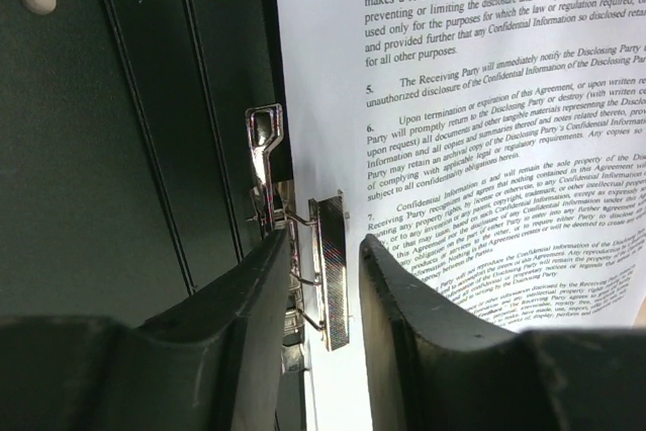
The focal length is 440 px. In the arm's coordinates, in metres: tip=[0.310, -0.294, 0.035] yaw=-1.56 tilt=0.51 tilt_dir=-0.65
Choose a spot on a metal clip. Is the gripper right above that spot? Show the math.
Metal clip: pixel (330, 270)
Where the gripper would land: (320, 245)
Gap right in the picture: about 0.001 m
Gap up in the picture: about -0.007 m
Picture right, in the arm's axes = (cos(yaw), sin(yaw)) = (cos(-1.56), sin(-1.56)) = (0.011, -1.000)
Picture up, in the arm's axes = (-sin(yaw), cos(yaw)) = (1.000, 0.011)
Move = gap right * picture right + gap up * picture up = 0.001 * (0.011, -1.000) + (-0.007) * (1.000, 0.011) = (-0.007, -0.001) m
Target = tip + move = (0.310, -0.294) + (-0.007, -0.001) = (0.303, -0.295) m
Length of the move = sqrt((-0.007)^2 + (-0.001)^2) = 0.007 m
Lined up (within 0.02 m)? 0.007 < 0.02, so yes
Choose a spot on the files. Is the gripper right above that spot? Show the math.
Files: pixel (512, 127)
Where the gripper would land: (320, 245)
Gap right in the picture: about 0.081 m
Gap up in the picture: about 0.029 m
Picture right, in the arm's axes = (cos(yaw), sin(yaw)) = (cos(-1.56), sin(-1.56)) = (0.011, -1.000)
Picture up, in the arm's axes = (-sin(yaw), cos(yaw)) = (1.000, 0.011)
Move = gap right * picture right + gap up * picture up = 0.081 * (0.011, -1.000) + 0.029 * (1.000, 0.011) = (0.030, -0.081) m
Target = tip + move = (0.310, -0.294) + (0.030, -0.081) = (0.340, -0.375) m
Length of the move = sqrt(0.030^2 + (-0.081)^2) = 0.086 m
Lined up (within 0.02 m)? 0.086 >= 0.02, so no
